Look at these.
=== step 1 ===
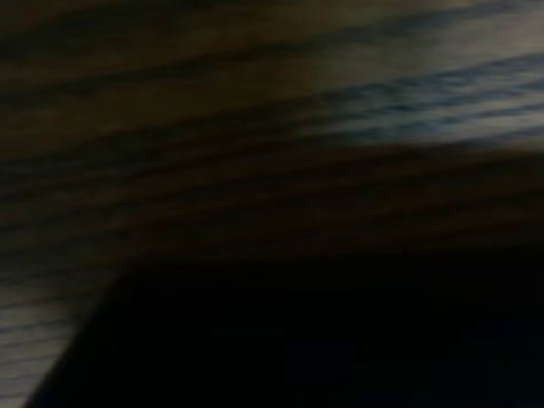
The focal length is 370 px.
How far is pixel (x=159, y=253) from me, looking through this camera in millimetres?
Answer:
Roughly 84 mm from the viewpoint.
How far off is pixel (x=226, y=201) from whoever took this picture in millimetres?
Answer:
About 78 mm from the camera.
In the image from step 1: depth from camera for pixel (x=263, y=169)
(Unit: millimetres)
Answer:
The depth is 75 mm.
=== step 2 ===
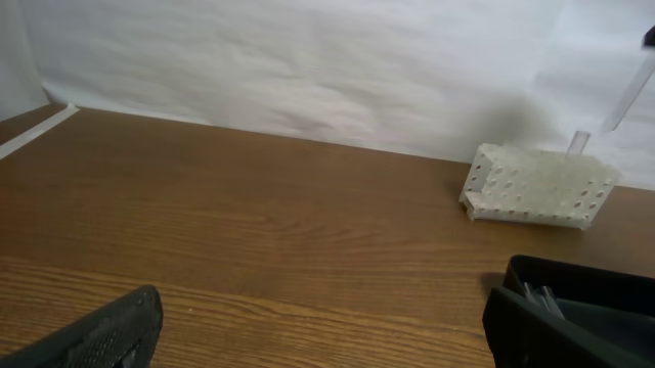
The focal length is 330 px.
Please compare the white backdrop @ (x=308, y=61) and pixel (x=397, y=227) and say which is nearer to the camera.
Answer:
Pixel (x=397, y=227) is closer to the camera.
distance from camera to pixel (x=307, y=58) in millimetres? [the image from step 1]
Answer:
I'd estimate 65 mm.
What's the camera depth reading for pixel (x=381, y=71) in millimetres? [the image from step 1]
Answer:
That's 67 mm.
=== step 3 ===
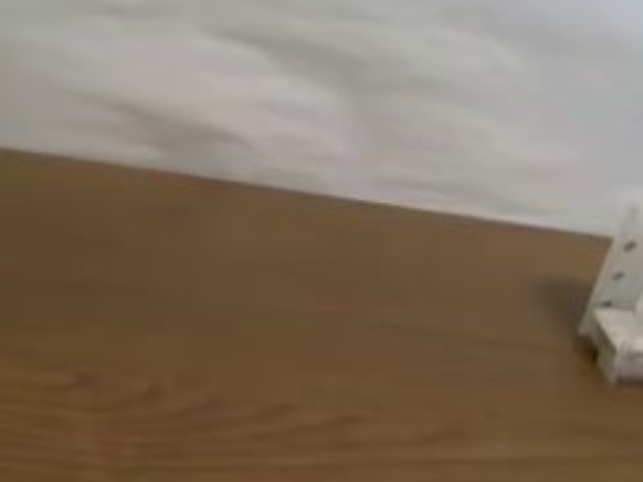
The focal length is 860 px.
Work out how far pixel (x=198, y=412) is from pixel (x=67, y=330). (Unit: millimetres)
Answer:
I'd say 88 mm.
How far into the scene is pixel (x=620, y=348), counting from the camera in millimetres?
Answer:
Its depth is about 474 mm.
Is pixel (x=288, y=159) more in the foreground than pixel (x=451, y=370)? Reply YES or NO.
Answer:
NO.
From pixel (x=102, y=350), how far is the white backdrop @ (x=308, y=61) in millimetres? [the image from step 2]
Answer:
Approximately 539 mm.
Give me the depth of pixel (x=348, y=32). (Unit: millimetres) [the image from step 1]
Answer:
It's 63 mm away.
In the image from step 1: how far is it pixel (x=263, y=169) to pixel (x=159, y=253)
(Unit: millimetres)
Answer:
About 31 mm, straight-line.
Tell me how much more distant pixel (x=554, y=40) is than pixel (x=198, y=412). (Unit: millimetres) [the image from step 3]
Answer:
Roughly 203 mm.
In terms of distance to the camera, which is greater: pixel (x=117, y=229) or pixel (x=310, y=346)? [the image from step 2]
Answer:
Pixel (x=117, y=229) is further.
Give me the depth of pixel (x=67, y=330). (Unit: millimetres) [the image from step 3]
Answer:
423 mm, roughly.
